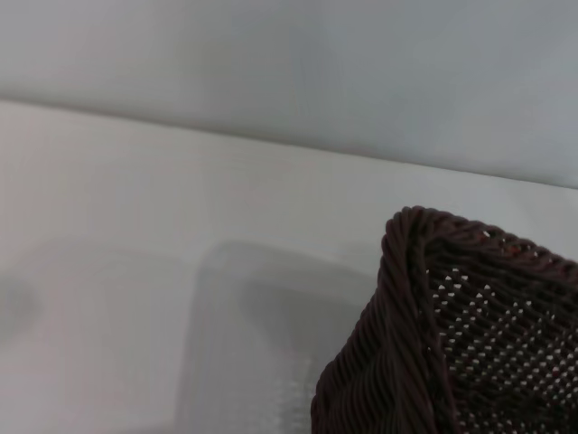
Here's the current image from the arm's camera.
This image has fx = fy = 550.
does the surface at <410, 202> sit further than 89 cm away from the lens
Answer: no
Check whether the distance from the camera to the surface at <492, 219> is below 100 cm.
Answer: yes
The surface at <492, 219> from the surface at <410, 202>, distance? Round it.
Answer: 3 in
